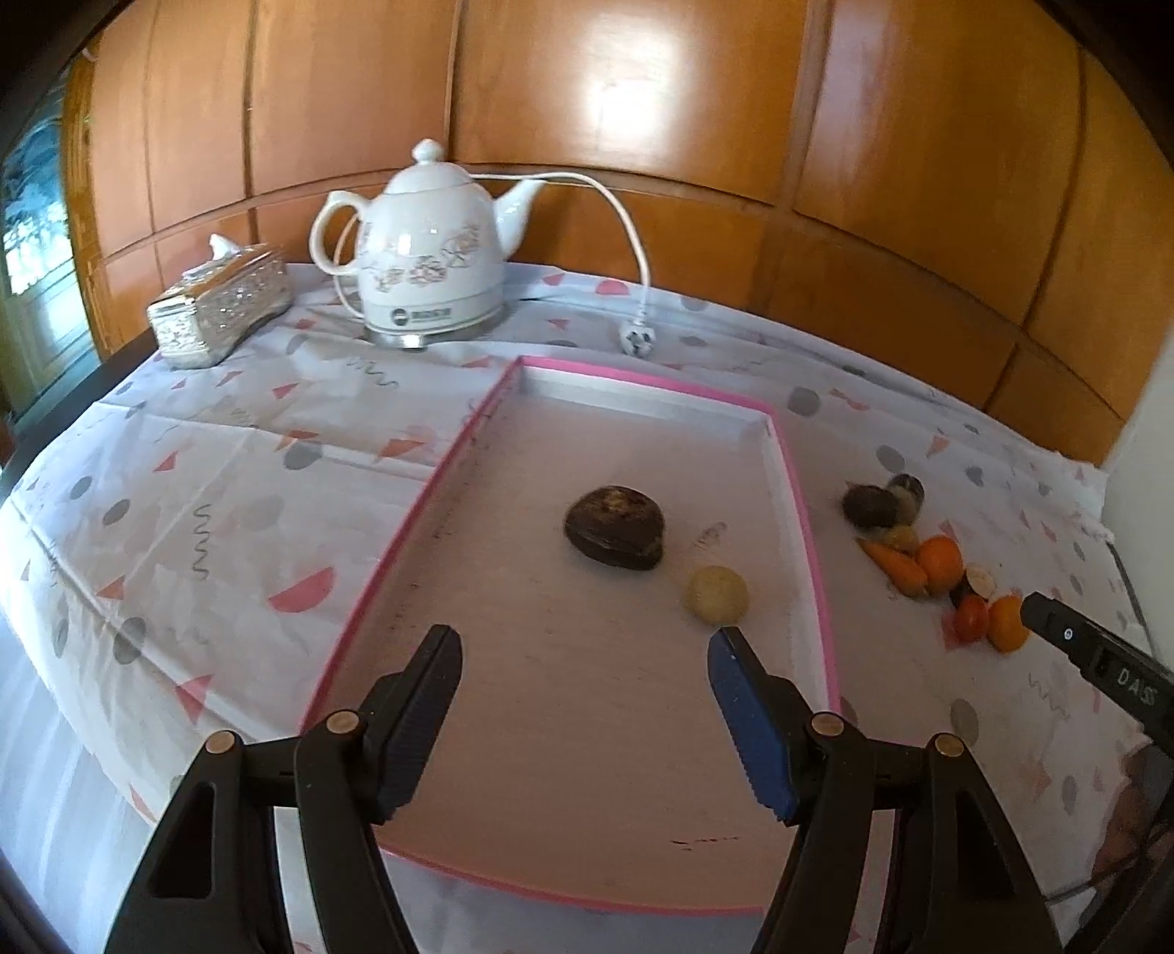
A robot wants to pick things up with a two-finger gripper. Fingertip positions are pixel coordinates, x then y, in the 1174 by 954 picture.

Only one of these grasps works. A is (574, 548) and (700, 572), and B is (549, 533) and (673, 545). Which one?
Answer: B

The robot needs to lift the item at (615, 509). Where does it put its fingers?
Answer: [[540, 572], [675, 507]]

